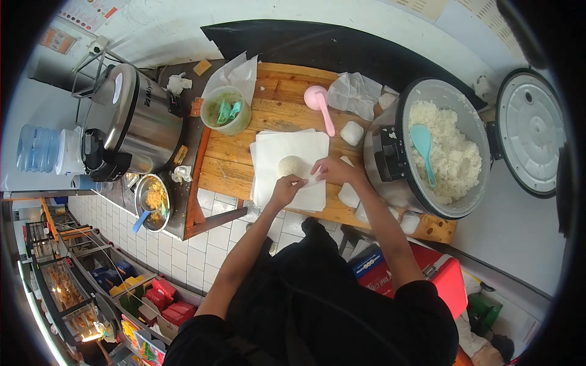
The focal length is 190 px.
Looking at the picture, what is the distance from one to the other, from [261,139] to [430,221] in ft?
2.583

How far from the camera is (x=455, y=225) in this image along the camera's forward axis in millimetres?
605

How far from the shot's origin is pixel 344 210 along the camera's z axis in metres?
0.671

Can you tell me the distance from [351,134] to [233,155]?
1.448 feet

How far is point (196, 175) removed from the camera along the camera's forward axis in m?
0.672

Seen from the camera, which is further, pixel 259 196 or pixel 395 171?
pixel 259 196

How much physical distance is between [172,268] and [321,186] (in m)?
1.860

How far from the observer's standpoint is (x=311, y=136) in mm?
674

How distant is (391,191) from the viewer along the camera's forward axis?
60.8 cm

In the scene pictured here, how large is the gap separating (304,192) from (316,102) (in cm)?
35.6

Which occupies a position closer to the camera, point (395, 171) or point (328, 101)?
point (395, 171)

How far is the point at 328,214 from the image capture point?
0.686 meters

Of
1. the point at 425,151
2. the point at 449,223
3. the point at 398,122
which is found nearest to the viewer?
the point at 398,122

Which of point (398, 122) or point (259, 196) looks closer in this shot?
point (398, 122)

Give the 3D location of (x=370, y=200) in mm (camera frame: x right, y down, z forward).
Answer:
(210, 29, 433)

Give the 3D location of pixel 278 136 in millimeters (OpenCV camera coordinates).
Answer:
(-27, -196, 684)

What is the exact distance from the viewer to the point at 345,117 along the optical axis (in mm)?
645

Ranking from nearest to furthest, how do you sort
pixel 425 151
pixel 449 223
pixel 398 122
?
pixel 398 122 < pixel 425 151 < pixel 449 223

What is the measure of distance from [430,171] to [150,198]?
3.408 ft

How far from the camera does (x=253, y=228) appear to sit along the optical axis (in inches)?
17.47

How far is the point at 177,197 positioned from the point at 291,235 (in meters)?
0.972

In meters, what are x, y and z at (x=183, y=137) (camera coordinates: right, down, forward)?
(-0.410, -0.205, 0.647)

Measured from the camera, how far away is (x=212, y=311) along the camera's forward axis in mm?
253
